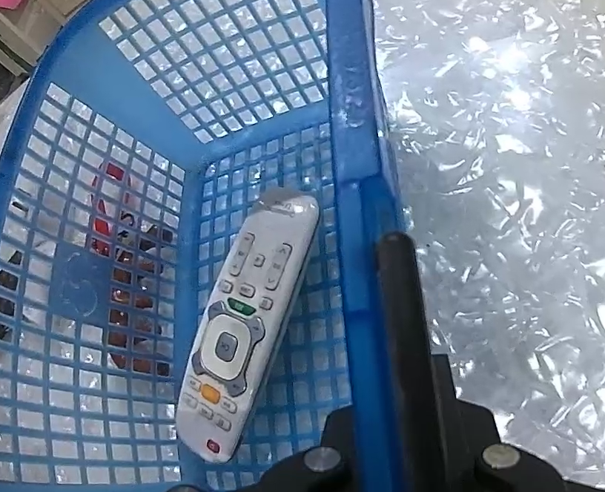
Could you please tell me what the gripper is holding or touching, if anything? The gripper appears to be gripping the rim of the blue plastic basket.
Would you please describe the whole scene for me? A blue plastic basket with grid-like sides has a white and grey remote control inside it. The surface around it looks shiny and crinkled, like clear plastic, and some reddish-brown items can be seen through the side of the basket. Dark gripper parts are visible at the bottom of the view.
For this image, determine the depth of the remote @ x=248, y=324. 206 millimeters
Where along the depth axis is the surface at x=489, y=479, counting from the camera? 68 millimeters
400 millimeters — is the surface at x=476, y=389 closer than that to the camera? yes
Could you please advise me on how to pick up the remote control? Grip it gently by its long sides, avoiding the buttons.
